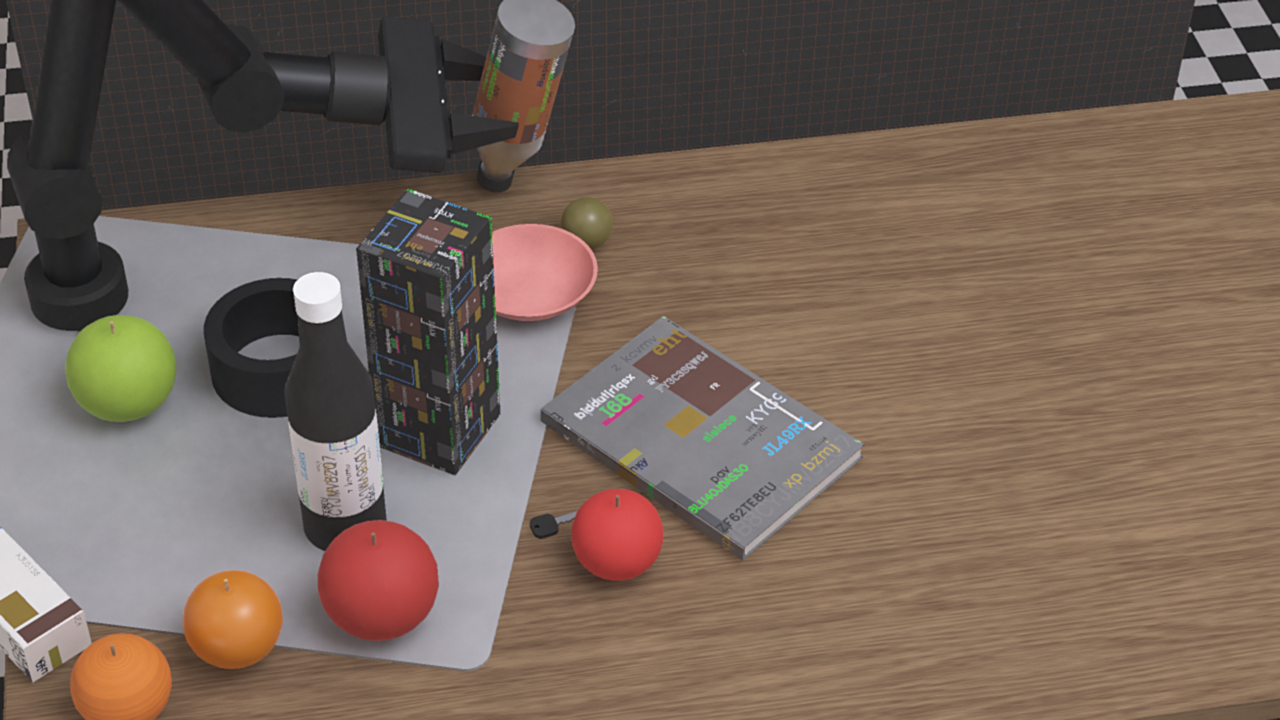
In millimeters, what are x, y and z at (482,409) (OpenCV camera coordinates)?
(-116, 37, 1699)

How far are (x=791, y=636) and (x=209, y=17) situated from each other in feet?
2.06

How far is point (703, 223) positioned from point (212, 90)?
41.3 centimetres

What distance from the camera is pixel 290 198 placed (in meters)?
1.92

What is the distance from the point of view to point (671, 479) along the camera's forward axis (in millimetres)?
1673

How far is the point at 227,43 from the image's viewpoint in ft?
5.71

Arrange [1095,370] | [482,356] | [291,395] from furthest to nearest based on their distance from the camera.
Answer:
[1095,370] > [482,356] > [291,395]

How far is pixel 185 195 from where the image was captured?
2255 millimetres

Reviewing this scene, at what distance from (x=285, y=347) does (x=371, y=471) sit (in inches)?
8.89

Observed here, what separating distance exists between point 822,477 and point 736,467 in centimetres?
6.3

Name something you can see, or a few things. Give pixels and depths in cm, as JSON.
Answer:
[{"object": "bowl", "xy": [540, 271], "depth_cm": 184.5}, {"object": "box", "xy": [431, 329], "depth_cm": 159.3}]

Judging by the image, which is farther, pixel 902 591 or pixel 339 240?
pixel 339 240

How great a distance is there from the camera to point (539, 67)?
179.4cm

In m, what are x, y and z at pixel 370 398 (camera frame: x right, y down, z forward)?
(-0.182, 0.026, 1.558)

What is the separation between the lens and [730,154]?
196.2 cm

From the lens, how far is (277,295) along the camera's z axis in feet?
5.79

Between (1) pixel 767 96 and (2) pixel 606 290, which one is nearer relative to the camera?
(2) pixel 606 290

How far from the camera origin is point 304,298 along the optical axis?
149.0 cm
